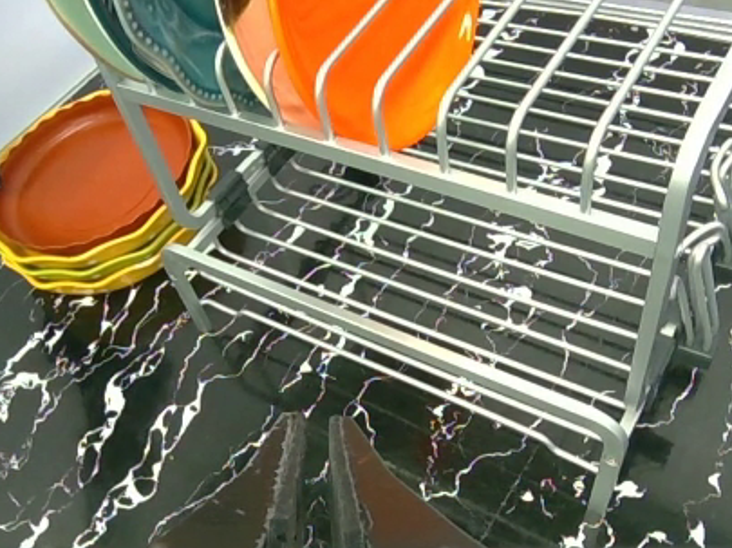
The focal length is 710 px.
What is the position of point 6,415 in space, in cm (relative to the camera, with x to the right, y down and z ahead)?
(-26.6, 10.3, 49.9)

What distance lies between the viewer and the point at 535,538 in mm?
391

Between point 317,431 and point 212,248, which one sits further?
point 212,248

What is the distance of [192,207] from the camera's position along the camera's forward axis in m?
0.56

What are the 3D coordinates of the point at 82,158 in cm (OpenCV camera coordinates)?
(-24.2, -9.8, 60.0)

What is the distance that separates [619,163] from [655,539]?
0.29 metres

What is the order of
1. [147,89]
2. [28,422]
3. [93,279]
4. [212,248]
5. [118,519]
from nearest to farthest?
[147,89], [118,519], [28,422], [93,279], [212,248]

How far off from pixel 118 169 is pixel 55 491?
0.27m

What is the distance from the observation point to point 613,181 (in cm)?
55.2

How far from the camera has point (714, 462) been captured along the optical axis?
404 mm

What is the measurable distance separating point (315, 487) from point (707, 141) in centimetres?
29.6

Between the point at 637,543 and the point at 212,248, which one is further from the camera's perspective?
the point at 212,248

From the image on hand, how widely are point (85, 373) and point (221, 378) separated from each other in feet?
0.36

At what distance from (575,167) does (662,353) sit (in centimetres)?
24.9

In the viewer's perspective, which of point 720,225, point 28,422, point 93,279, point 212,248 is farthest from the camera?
point 212,248

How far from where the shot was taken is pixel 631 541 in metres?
0.38

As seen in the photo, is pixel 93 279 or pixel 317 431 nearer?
pixel 317 431

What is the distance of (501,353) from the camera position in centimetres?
46.9

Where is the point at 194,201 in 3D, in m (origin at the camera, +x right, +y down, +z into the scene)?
(-0.135, -0.056, 0.556)

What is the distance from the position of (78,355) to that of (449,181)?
1.176 feet

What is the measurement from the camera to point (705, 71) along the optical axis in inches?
23.98

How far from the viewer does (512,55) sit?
0.67 metres

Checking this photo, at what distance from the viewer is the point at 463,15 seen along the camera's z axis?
1.246 ft
